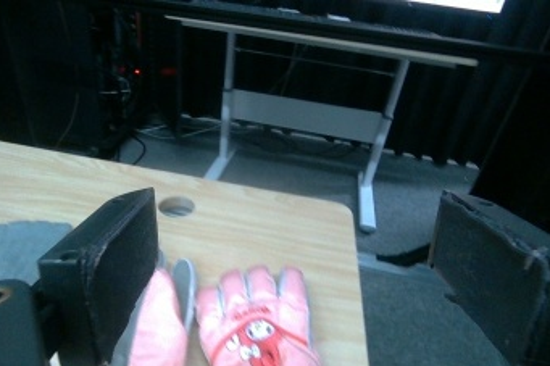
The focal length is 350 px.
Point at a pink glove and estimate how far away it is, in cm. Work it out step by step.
Location: (254, 315)
Endpoints: (202, 345), (308, 321)
Size in the image = √((308 - 202)² + (345 - 321)²) = 109 px
True size ≈ 9.2 cm
Distance = focal length · true size / size in the image = 350 · 9.2 / 109 = 29.5 cm
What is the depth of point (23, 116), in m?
1.47
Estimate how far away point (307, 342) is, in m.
0.28
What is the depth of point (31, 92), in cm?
146.6
